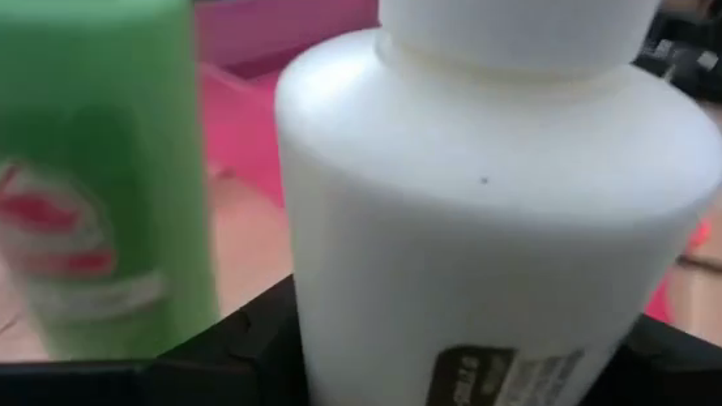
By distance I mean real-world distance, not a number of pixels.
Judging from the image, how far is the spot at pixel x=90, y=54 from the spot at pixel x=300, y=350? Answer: Around 6.2 centimeters
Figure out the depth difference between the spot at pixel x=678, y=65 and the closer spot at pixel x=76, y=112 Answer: Around 43.1 centimeters
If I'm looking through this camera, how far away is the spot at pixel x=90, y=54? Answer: Around 7.4 centimeters
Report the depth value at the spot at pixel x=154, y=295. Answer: Around 11.1 centimeters
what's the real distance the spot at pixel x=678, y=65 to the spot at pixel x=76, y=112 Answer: Around 64.7 centimeters
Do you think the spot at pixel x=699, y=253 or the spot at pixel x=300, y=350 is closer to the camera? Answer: The spot at pixel x=300, y=350
